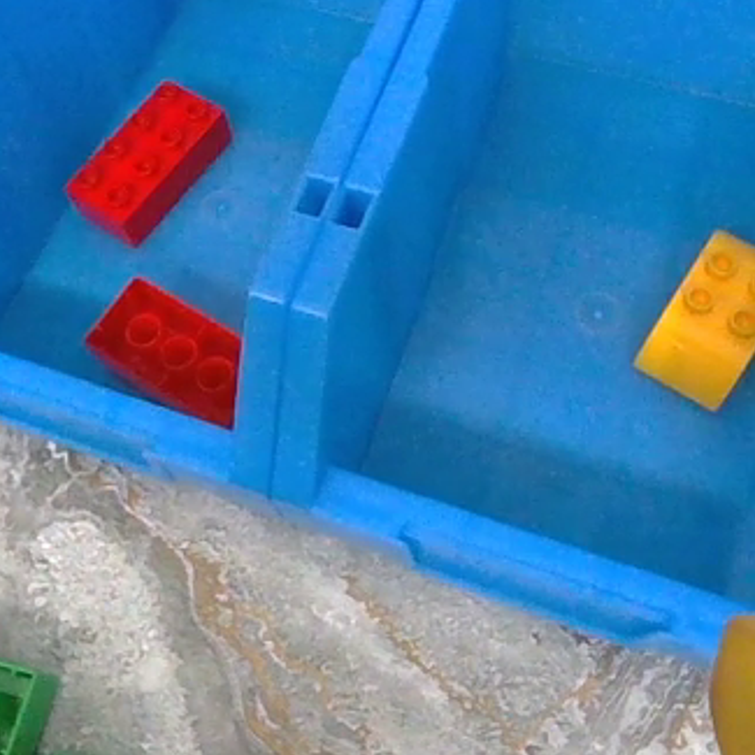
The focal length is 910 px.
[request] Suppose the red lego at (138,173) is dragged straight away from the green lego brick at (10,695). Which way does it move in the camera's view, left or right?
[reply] right
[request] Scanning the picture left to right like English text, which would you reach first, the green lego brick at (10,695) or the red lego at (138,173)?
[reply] the green lego brick
